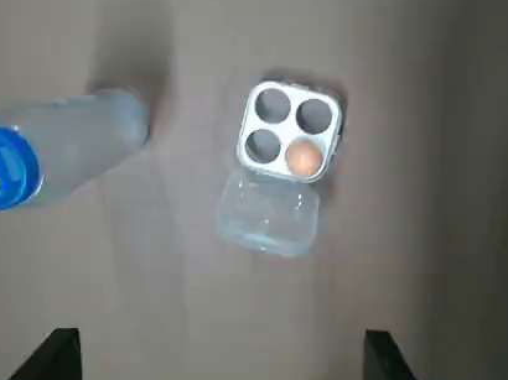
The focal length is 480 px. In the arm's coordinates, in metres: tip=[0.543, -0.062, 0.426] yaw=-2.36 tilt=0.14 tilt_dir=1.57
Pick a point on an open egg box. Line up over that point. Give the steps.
Open egg box: pixel (286, 133)
Going straight down, the gripper lands at: (283, 148)
Error right in the image ~ 0.003 m
Error up in the image ~ 0.016 m
Image right, in the arm's axes = (cos(yaw), sin(yaw)) = (cos(-2.36), sin(-2.36)) = (-0.710, -0.704)
Image up, in the arm's axes = (-sin(yaw), cos(yaw)) = (0.704, -0.710)
Move = error right * image right + error up * image up = 0.003 * (-0.710, -0.704) + 0.016 * (0.704, -0.710) = (0.009, -0.013) m
New position = tip + move = (0.543, -0.062) + (0.009, -0.013) = (0.552, -0.075) m
Length of the move = sqrt(0.009**2 + (-0.013)**2) = 0.016 m
Lined up before the move (within 0.02 m)? 0.016 < 0.02, so yes
